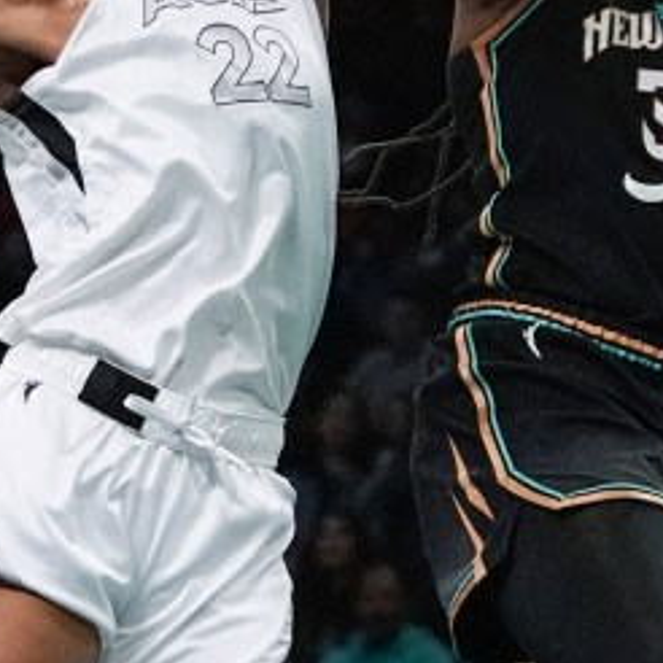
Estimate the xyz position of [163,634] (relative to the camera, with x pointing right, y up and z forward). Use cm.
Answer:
(-21, -37, 383)

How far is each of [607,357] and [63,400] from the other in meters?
0.81

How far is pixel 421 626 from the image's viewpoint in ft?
32.0

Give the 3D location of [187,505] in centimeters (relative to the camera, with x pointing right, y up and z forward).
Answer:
(-18, -22, 388)

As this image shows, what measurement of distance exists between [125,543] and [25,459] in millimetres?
165

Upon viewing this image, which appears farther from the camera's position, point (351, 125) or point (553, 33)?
point (351, 125)

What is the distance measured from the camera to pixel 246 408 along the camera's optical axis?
3969 millimetres

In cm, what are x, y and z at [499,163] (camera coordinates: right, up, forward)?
(24, 24, 438)

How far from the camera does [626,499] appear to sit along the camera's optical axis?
4.14 meters

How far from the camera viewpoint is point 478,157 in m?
4.44

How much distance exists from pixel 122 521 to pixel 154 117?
53 cm

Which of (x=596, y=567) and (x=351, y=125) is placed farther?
(x=351, y=125)

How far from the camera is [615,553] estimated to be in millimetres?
4092

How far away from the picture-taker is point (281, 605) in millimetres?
3933

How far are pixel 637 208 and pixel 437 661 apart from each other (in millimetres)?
5399

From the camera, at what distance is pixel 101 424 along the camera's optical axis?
388 cm

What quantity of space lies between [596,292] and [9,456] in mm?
897

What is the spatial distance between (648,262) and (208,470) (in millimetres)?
748

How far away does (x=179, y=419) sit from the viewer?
3896 mm

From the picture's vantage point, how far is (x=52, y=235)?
13.2ft
